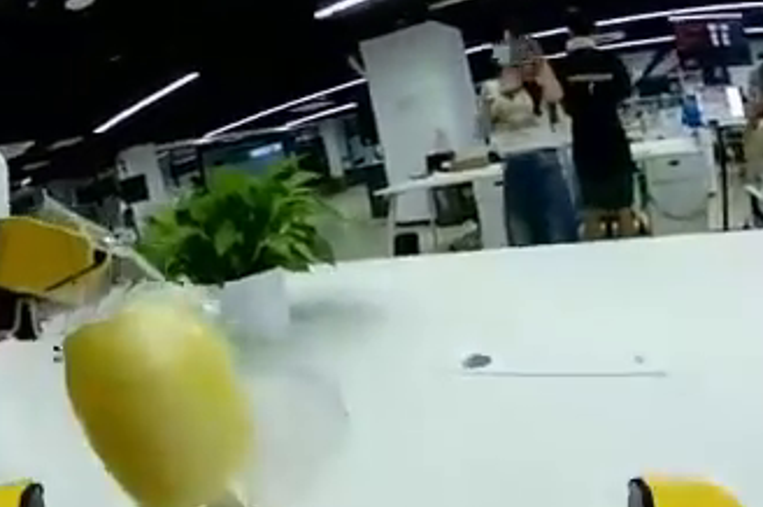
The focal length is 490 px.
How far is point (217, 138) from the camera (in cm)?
529.1
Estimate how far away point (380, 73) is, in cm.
523.3
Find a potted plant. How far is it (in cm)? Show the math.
Location: (243, 229)
Edge pixels: (210, 285), (297, 167)
Apparent span = √((297 − 210)² + (285 − 167)²) = 147 px
Real span ≈ 26.9 cm
Distance = focal length × real span / apparent span = 490 × 26.9 / 147 = 89.7 cm
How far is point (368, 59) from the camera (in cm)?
524.6
